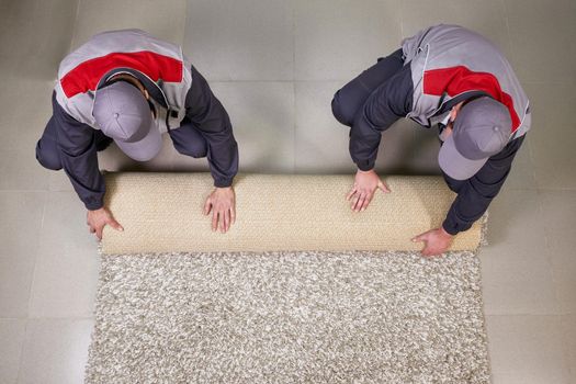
Operator: Work out how far the cap brim located at <458, 161> is from the camera's viewpoint.
Robot: ~2.36m
Operator: How far away does the worker located at <448, 104> sit from the point where this was shot?
Robot: ~2.43m
Operator: The floor tile located at <517, 258> is how far from the camera?
Robot: ~3.17m
Operator: How far is the gray baseball cap located at <475, 137> from the carpet roll located at <272, 215>?
Robot: ~0.96m
Operator: In this photo, does the gray baseball cap located at <475, 137> lie less than 4.7m from the point the shot was taken from?
Robot: yep
Operator: Checking: how far is the carpet roll from my camera right now?
Robot: ~2.89m
Operator: Distance of point <32, 191> from the lens?
Robot: ~3.24m
Operator: What's the distance from my viewpoint to point <244, 236>?
Robot: ~2.91m
